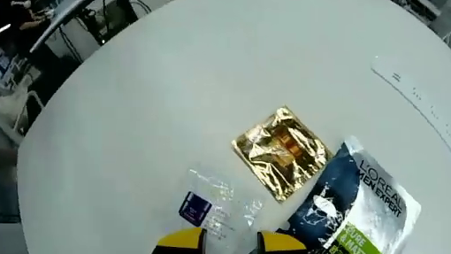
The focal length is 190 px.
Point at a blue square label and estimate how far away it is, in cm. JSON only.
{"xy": [194, 207], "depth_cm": 14.2}
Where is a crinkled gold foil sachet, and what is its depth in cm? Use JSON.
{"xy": [281, 151], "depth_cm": 15.2}
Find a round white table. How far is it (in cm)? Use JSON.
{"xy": [154, 73], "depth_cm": 21.9}
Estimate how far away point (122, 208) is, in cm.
14.8
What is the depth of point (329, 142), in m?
0.150
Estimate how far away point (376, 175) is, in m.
0.125
